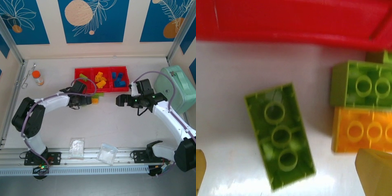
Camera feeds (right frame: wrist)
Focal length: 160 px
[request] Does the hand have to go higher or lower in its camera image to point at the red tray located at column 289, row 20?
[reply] Head up to aim at the red tray located at column 289, row 20.
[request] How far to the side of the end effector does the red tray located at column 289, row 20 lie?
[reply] I'd say 0.5 cm to the right.
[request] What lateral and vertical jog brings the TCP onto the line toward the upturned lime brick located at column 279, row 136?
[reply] Translate 0.0 cm to the left and 0.3 cm up.
